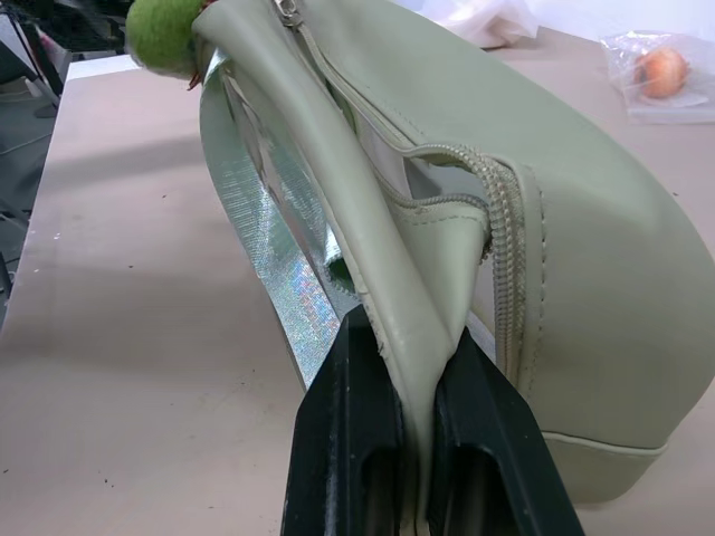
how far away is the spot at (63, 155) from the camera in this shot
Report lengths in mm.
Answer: approximately 446 mm
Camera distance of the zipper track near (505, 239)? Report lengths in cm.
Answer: approximately 8.1 cm
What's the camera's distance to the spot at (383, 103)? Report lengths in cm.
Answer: approximately 11.2 cm
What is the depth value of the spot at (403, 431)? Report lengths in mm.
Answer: approximately 62 mm
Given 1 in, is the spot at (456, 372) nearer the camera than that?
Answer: no
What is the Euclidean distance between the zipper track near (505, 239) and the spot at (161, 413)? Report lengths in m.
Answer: approximately 0.198 m
